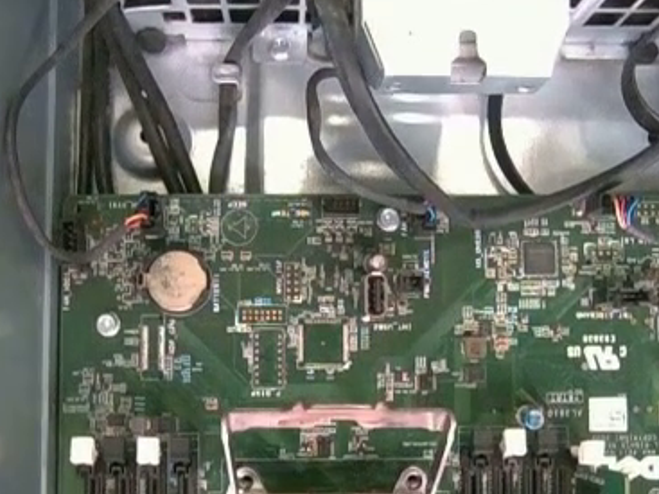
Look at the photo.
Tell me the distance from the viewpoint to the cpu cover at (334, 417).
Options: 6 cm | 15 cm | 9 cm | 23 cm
23 cm
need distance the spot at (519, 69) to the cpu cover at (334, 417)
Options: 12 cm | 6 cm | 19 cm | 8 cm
12 cm
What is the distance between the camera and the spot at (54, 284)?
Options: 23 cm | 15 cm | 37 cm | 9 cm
23 cm
